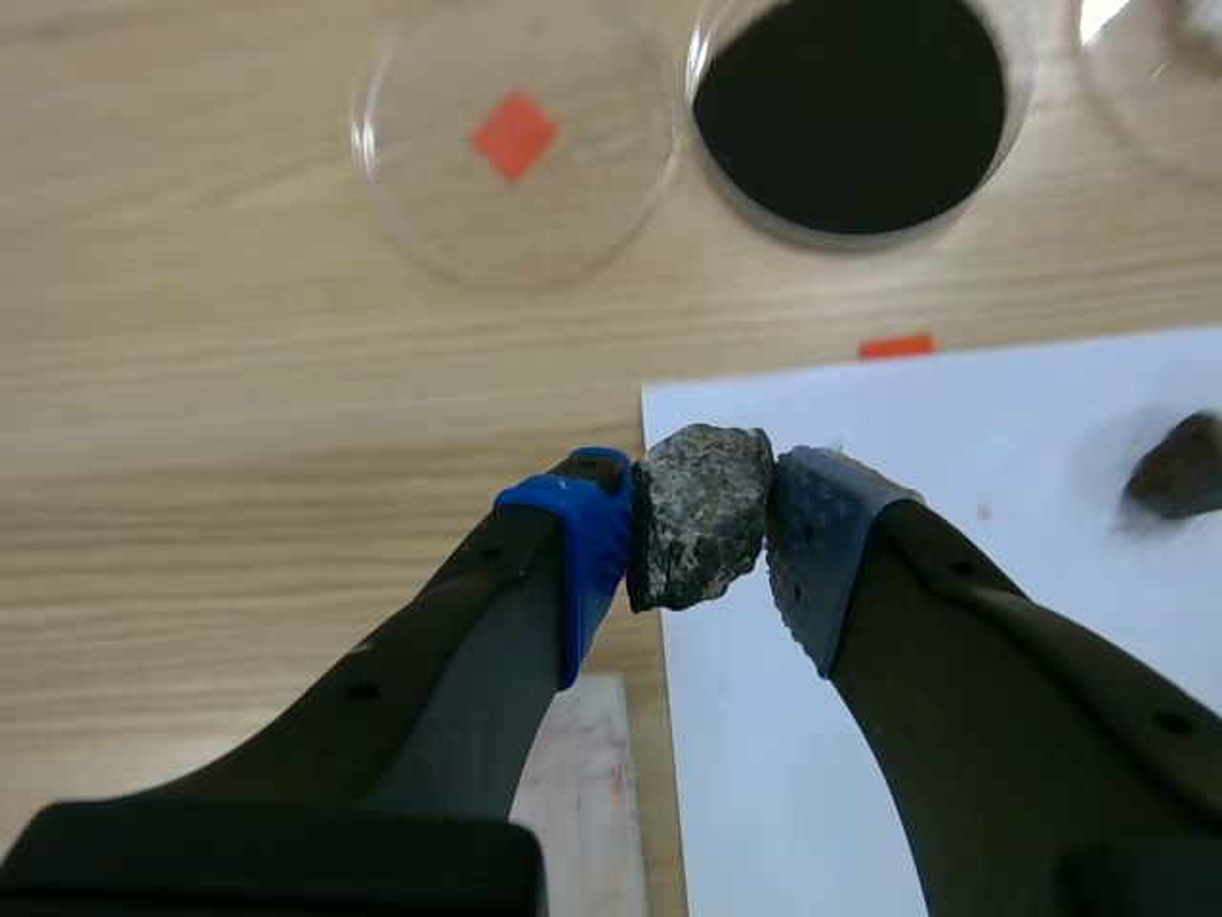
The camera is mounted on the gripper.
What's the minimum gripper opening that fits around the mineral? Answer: 22mm
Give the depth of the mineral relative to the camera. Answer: 127mm
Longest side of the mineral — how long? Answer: 32mm
